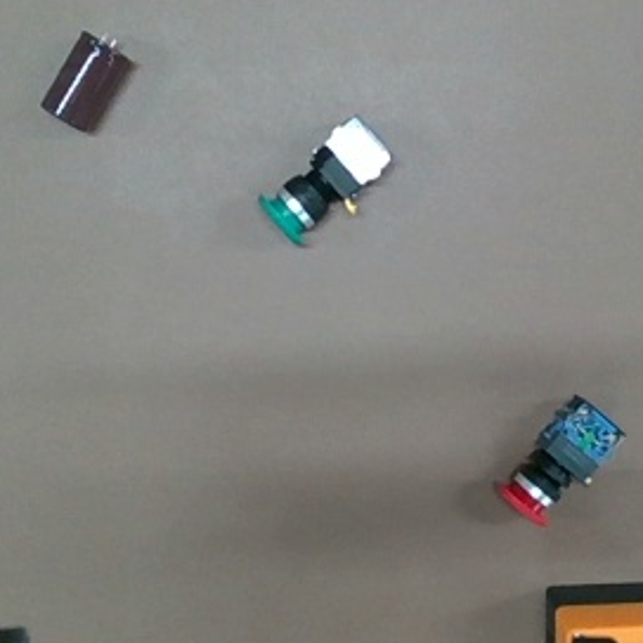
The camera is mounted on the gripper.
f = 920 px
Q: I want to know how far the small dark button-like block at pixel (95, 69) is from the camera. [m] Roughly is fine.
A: approximately 0.52 meters
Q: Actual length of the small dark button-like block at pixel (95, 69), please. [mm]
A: approximately 53 millimeters
